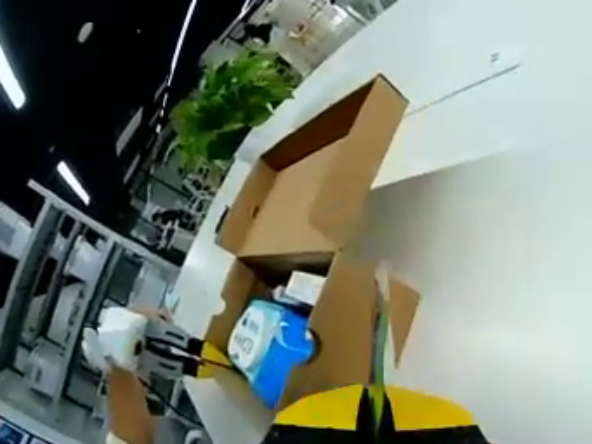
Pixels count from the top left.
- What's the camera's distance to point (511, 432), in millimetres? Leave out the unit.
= 161
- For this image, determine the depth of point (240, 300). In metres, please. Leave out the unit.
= 0.512
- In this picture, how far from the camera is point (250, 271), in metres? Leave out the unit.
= 0.524
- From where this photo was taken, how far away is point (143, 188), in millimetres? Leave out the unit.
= 5236
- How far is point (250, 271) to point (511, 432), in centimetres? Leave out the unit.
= 41.2
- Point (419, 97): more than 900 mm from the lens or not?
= No.
